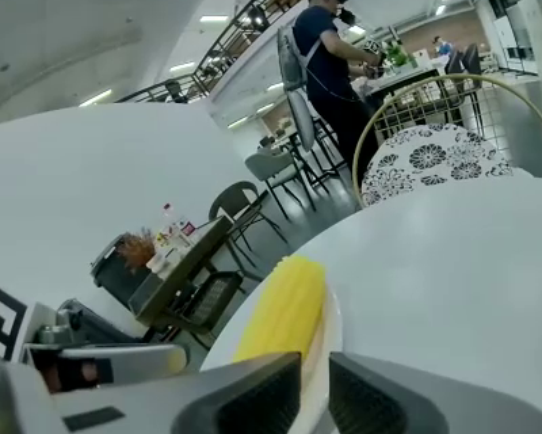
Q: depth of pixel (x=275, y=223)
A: 98.1 in
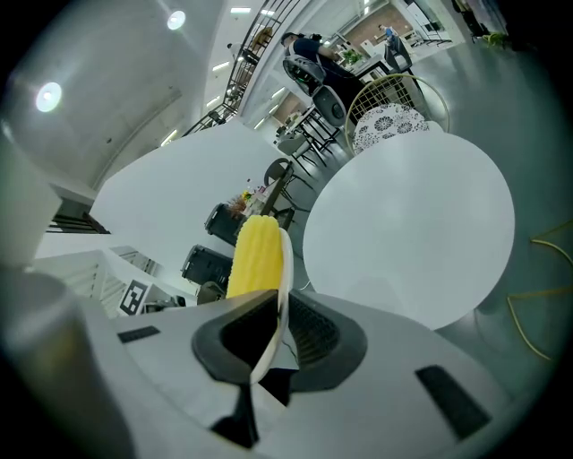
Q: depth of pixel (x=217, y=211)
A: 83.0 in
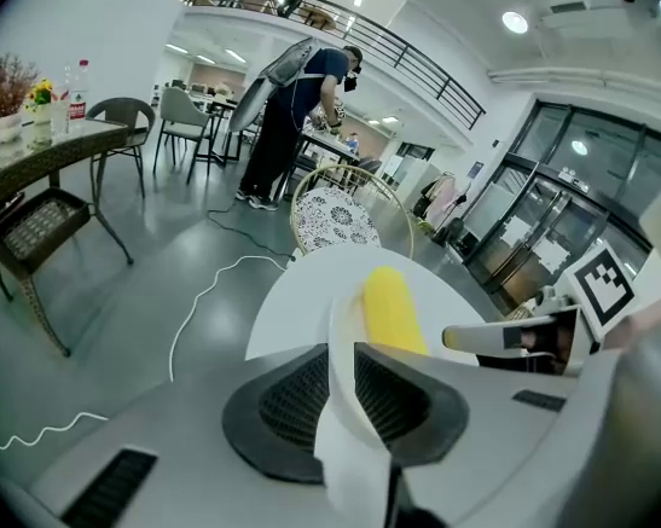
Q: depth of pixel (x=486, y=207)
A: 134.6 in
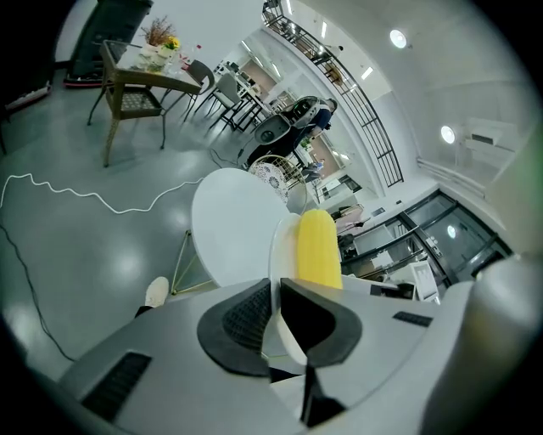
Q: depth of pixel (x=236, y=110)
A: 65.9 in
